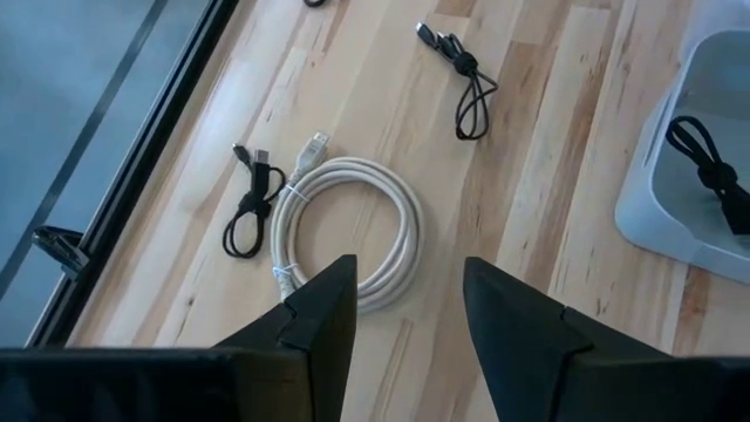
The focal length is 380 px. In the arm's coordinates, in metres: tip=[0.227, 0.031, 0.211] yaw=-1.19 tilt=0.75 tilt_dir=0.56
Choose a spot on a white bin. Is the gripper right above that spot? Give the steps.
White bin: pixel (670, 220)
Spot straight below the gripper: (436, 338)
Offset right in the image ≈ 0.145 m
Offset up in the image ≈ 0.058 m
Image right, in the arm's axes = (cos(yaw), sin(yaw)) = (cos(-1.19), sin(-1.19)) = (0.372, -0.928)
Image up, in the arm's axes = (-sin(yaw), cos(yaw)) = (0.928, 0.372)
Move = offset right * image right + offset up * image up = 0.145 * (0.372, -0.928) + 0.058 * (0.928, 0.372) = (0.108, -0.113) m
Goal = tip + move = (0.227, 0.031) + (0.108, -0.113) = (0.335, -0.082) m
Length of the move = sqrt(0.108^2 + (-0.113)^2) = 0.156 m
Lined up (within 0.02 m)? 0.156 >= 0.02, so no
